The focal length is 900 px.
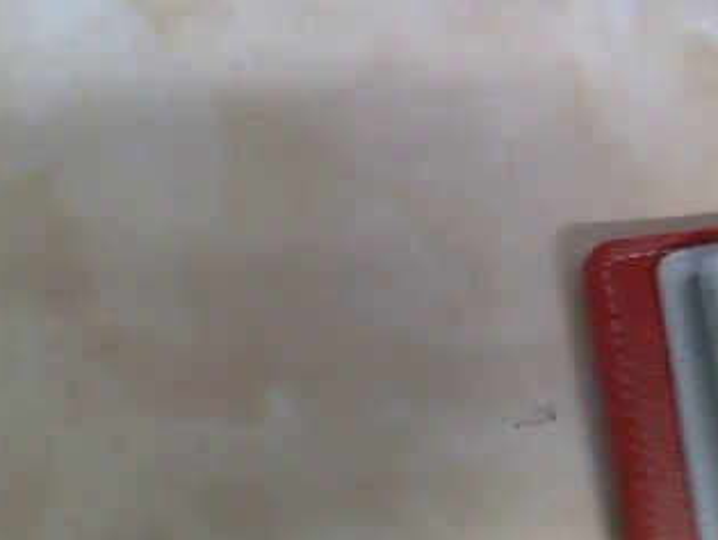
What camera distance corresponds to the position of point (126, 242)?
14.7 cm

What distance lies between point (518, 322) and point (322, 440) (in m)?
0.039

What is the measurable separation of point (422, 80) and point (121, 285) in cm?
6.1

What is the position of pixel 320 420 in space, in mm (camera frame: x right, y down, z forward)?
(-6, 24, 149)

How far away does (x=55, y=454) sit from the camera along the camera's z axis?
144 millimetres

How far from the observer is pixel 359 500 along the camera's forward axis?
0.149m

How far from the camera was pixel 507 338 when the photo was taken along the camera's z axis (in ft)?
0.503

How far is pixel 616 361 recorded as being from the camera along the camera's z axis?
6.02 inches

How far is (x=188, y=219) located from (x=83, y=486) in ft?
0.147

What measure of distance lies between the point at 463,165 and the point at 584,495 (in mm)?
60

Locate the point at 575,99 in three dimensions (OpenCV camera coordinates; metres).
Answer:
(0.039, -0.031, 0.157)

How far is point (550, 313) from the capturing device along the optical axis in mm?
154

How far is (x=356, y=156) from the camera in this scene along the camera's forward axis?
152 millimetres

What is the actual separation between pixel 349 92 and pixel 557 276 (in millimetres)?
48

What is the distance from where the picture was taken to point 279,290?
15.0cm

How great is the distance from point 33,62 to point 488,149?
0.253 feet

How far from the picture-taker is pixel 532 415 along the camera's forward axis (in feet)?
0.501

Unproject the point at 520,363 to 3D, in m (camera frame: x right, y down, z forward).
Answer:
(0.028, 0.016, 0.153)
